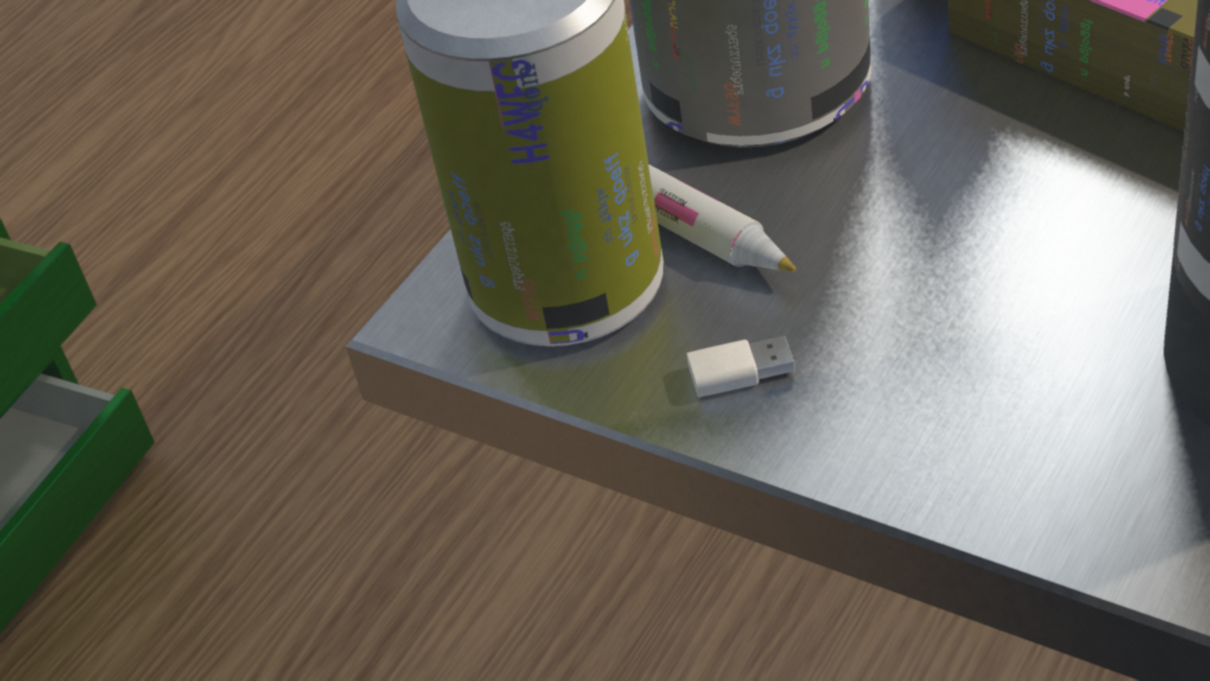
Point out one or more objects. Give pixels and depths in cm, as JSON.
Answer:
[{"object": "can", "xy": [538, 161], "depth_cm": 55.6}]

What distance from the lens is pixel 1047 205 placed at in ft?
2.07

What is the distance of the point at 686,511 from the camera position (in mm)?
590

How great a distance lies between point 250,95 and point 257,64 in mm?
62

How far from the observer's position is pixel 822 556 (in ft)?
1.86

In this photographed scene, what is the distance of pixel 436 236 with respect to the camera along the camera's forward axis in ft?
6.64

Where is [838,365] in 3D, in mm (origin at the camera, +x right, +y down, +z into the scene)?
(73, 8, 591)

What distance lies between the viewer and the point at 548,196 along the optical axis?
1.855 ft

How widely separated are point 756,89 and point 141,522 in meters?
1.26

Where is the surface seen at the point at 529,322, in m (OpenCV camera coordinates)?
(-0.024, -0.006, 0.603)

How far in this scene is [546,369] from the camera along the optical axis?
0.61 meters

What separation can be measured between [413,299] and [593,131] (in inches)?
4.47

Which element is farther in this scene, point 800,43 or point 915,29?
point 915,29

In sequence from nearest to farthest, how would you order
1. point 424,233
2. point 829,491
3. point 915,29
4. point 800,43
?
point 829,491, point 800,43, point 915,29, point 424,233

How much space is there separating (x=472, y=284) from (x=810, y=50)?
0.465 ft

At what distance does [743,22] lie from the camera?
62.8 centimetres

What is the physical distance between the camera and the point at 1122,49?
646mm

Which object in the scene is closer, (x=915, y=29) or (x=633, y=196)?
(x=633, y=196)
